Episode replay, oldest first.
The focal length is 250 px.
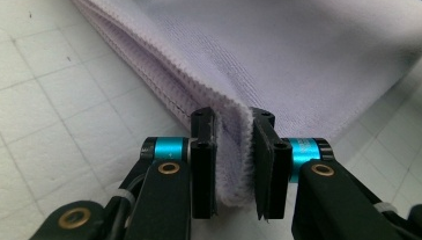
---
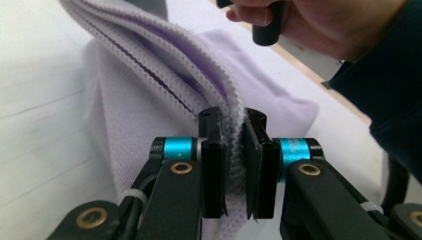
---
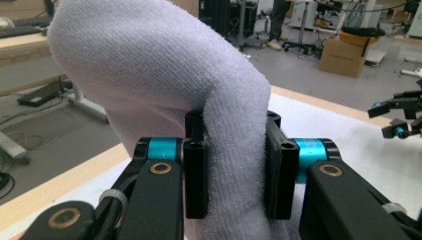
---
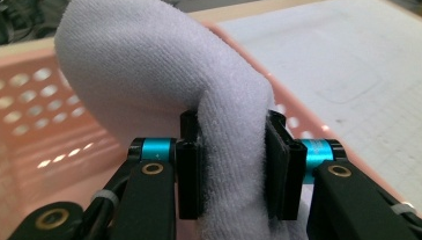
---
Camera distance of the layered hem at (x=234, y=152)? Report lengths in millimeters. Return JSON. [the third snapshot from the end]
{"estimate_mm": 98}
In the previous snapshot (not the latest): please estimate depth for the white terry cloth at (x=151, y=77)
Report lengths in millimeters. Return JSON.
{"estimate_mm": 87}
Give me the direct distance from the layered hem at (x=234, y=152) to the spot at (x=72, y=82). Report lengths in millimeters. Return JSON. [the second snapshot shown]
{"estimate_mm": 174}
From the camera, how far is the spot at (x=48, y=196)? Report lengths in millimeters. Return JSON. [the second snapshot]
{"estimate_mm": 143}
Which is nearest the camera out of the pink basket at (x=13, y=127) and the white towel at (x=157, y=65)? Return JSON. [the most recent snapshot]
{"estimate": "white towel"}
